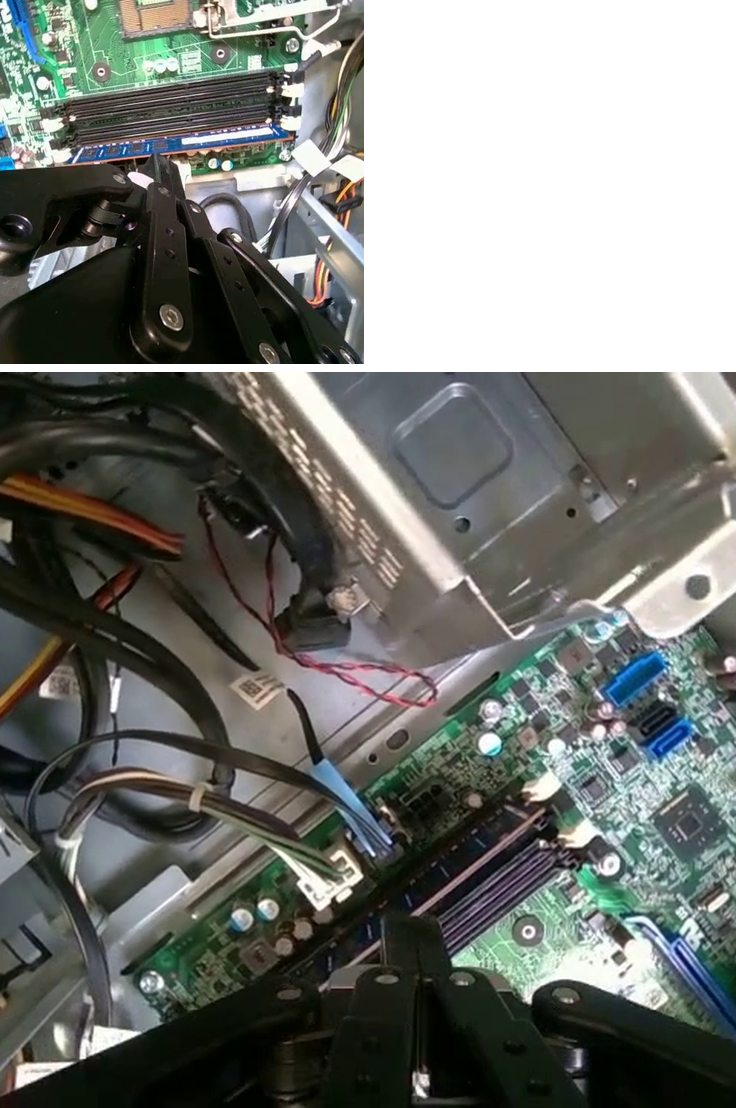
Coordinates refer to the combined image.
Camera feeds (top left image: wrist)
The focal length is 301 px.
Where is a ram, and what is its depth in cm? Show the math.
Position in the image: (180, 146)
Edge pixels: (76, 153), (292, 134)
Size in the image = √((292 - 76)² + (153 - 134)²) = 217 px
Physical size ≈ 13.3 cm
Distance from the camera = focal length · physical size / size in the image = 301 · 13.3 / 217 = 18.4 cm
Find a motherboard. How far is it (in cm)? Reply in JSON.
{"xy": [126, 65], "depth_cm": 18.9}
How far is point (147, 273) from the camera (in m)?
0.073
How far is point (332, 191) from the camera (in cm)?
23.4
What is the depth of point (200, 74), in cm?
19.3
